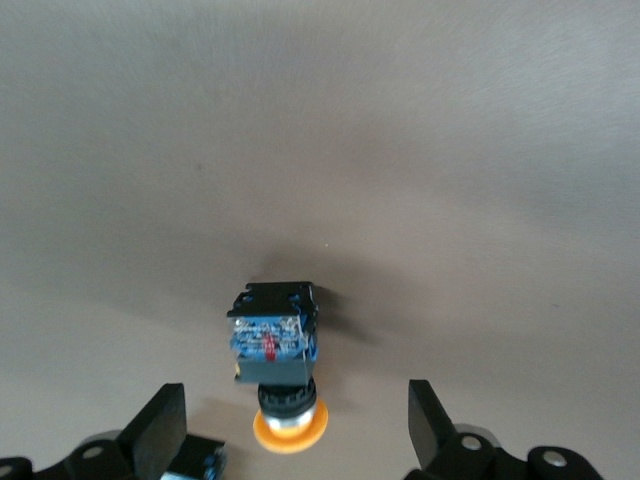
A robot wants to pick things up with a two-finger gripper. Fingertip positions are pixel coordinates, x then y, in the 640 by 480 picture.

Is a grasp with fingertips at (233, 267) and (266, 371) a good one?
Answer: Yes

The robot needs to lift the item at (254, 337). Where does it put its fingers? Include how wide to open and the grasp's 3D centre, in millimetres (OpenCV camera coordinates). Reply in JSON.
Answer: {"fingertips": [[224, 321], [341, 324]], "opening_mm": 59, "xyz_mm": [-21, 39, 192]}

